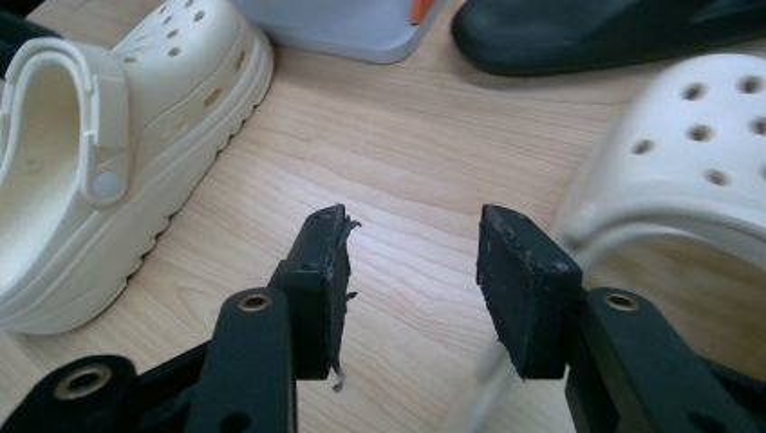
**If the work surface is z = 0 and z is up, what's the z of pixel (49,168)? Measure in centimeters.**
4.5

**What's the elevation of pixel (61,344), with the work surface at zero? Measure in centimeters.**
0.0

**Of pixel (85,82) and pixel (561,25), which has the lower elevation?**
pixel (561,25)

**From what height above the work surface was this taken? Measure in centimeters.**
20.2

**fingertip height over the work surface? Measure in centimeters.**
10.1

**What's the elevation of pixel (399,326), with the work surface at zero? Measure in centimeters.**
0.0

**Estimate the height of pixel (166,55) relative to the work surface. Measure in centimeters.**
6.7

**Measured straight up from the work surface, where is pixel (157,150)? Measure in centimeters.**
4.0

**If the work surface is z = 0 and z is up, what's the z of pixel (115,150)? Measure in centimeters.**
6.3

